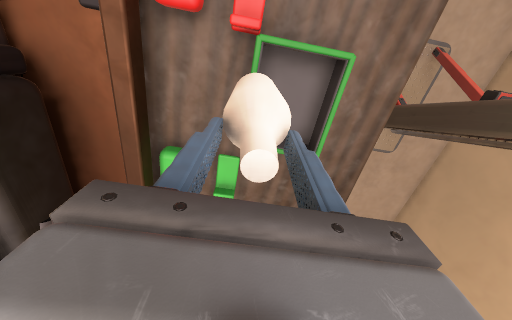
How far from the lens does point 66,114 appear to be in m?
0.466

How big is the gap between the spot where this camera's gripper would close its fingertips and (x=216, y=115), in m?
0.325

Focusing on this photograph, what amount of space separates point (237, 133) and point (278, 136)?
0.034m

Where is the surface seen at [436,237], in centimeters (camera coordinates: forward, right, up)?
(137.4, 123.7, -53.1)

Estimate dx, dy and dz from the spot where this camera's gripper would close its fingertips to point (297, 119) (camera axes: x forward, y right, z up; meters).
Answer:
(0.289, 0.104, 0.074)

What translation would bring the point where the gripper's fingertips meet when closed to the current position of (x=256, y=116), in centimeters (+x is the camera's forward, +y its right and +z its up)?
(-4.7, 0.2, 0.9)

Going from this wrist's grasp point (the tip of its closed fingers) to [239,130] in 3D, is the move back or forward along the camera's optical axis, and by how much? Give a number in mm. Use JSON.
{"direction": "back", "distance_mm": 45}

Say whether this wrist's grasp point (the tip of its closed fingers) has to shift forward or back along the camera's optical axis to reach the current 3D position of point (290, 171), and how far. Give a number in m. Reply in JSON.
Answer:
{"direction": "back", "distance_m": 0.037}

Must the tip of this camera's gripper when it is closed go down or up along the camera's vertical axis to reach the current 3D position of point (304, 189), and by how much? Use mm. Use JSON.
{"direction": "down", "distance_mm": 45}

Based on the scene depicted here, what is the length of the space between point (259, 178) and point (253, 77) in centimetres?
16.5

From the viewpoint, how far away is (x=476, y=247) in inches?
45.12

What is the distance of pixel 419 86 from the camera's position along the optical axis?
1.044 meters

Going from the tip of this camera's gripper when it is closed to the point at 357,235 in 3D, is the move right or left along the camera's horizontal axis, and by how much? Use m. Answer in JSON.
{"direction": "right", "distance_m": 0.039}

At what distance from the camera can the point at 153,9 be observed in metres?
0.401

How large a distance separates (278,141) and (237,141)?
35 mm

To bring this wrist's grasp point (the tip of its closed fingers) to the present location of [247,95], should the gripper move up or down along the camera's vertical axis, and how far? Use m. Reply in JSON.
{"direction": "up", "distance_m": 0.032}

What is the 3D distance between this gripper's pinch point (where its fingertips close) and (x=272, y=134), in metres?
0.059

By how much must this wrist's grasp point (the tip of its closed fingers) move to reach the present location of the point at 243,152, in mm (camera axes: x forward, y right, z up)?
(-80, -6, -21)

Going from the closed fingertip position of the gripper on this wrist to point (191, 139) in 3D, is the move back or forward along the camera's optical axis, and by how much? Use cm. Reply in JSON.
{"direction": "back", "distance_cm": 6.4}

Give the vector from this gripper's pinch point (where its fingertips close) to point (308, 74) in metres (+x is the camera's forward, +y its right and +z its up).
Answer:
(0.240, 0.118, 0.164)
